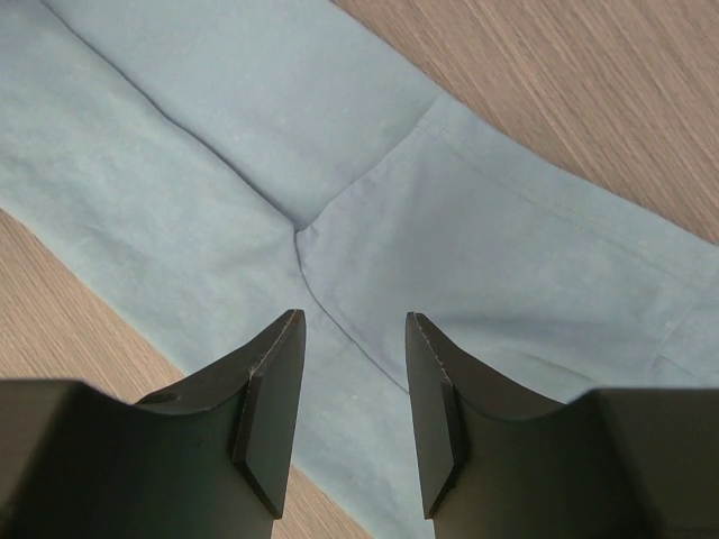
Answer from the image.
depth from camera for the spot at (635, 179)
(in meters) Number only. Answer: 0.258
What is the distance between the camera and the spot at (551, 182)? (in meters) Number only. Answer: 0.261
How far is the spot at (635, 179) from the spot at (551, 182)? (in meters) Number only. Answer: 0.049
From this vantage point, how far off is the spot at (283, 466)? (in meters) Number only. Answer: 0.114
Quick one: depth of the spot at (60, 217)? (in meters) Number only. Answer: 0.288
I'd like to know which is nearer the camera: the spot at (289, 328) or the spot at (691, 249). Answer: spot at (289, 328)
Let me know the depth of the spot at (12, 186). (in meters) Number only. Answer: 0.289
